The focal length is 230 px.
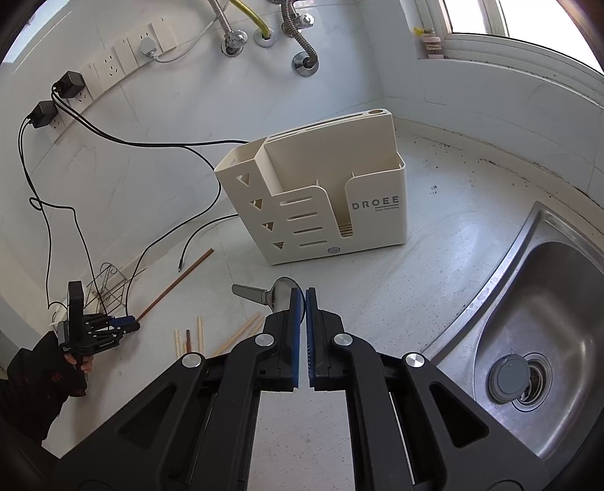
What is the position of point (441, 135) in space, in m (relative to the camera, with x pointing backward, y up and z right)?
(-0.453, 0.254, 0.346)

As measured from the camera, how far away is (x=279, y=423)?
7.21 inches

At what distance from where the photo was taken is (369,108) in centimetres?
56.0

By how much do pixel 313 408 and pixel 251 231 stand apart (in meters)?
0.23

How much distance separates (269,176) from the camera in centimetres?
26.6

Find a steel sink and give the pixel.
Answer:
[529,321]

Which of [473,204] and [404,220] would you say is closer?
[404,220]

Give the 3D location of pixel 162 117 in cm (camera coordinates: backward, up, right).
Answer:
(-36.3, 24.5, -28.0)

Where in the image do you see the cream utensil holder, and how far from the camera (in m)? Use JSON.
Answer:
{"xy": [321, 204], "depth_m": 0.264}

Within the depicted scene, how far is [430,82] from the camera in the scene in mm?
388

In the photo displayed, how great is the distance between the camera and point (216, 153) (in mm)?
460

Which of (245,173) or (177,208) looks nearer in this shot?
(245,173)

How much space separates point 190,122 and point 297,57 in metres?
0.28

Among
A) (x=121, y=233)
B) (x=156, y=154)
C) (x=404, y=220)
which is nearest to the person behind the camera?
(x=404, y=220)

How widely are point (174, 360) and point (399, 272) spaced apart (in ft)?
1.13

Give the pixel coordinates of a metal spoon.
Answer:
(264, 295)

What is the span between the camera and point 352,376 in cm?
6.2

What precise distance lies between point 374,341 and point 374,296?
0.189ft

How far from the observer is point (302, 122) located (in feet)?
1.67

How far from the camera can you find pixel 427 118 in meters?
0.47
